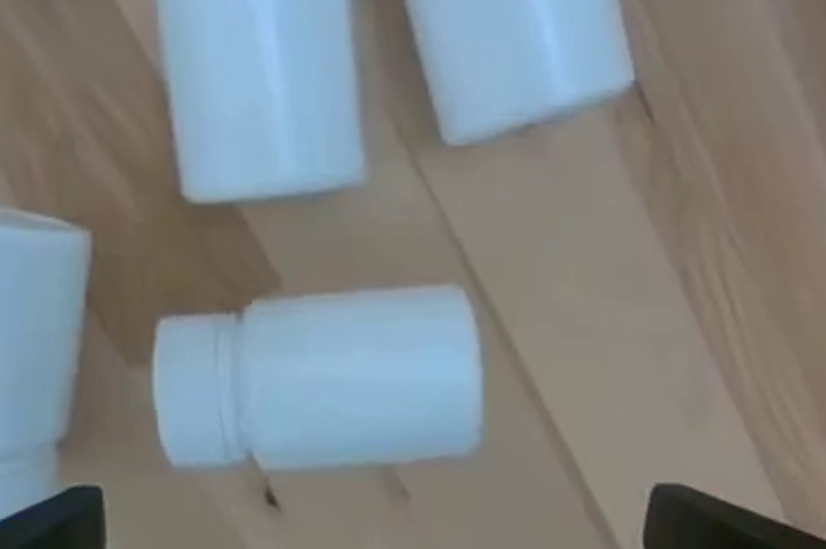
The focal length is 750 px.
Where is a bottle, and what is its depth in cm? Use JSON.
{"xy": [328, 380], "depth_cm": 15.8}
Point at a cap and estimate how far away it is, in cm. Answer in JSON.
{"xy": [195, 362], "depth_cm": 16.1}
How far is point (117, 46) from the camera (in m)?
0.175
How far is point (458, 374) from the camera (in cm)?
15.5
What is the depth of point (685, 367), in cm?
19.4
